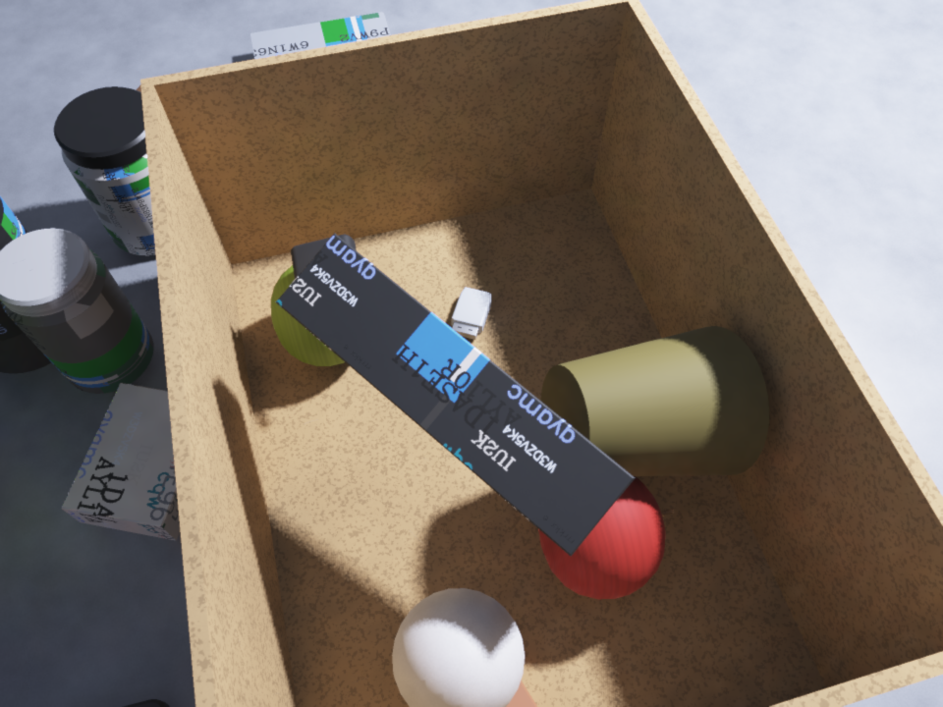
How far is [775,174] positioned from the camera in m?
0.636

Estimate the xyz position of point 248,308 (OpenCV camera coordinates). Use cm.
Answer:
(-16.2, -3.2, 56.4)

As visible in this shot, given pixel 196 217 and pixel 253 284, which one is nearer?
pixel 196 217

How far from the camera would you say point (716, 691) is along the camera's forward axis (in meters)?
0.434

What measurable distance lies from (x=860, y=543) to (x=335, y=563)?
28.7 centimetres

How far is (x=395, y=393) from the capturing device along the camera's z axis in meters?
0.366

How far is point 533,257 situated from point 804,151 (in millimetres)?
256

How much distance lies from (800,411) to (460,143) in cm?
28.8

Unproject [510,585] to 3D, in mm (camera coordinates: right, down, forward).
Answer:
(23, 138, 464)

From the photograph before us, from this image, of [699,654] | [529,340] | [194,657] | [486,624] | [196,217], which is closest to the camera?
[194,657]

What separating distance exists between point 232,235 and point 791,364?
0.382 metres

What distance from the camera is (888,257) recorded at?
1.945ft

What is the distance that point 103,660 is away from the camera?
0.445 m

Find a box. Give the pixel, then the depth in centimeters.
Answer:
(456, 395), 36.2 centimeters

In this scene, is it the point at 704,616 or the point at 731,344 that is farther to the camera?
the point at 704,616

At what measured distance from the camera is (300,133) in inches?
19.59

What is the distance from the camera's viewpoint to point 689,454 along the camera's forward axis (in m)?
0.404

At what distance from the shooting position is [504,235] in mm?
599
